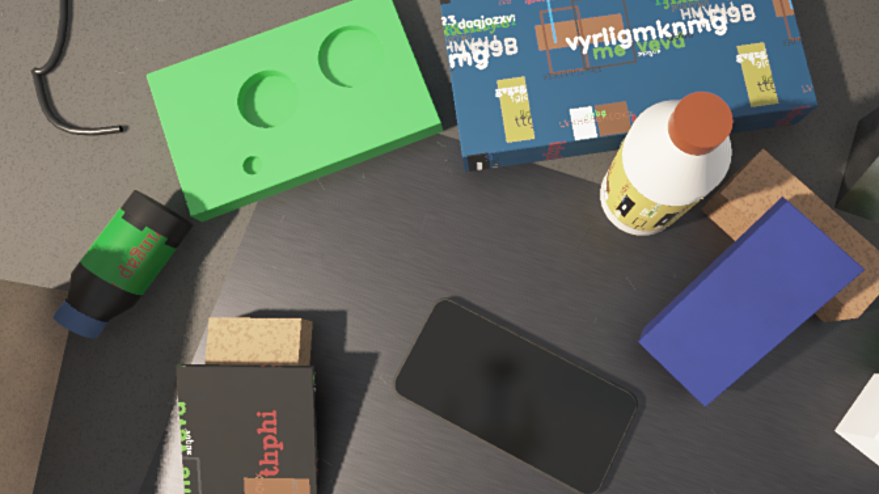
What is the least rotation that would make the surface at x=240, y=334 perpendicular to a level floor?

90 degrees.

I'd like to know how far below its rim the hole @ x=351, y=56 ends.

0.7 cm.

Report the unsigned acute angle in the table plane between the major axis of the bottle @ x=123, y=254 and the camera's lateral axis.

57 degrees.

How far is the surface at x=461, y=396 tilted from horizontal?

0 degrees.

